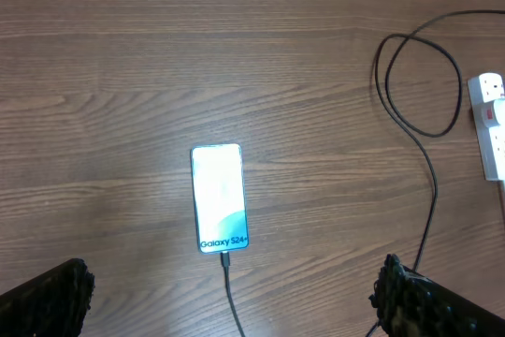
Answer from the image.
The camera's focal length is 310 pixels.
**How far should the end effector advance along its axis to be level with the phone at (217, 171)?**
33.6 cm

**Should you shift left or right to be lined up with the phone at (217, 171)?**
left

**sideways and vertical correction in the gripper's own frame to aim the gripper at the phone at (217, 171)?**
3.1 cm to the left and 13.2 cm down

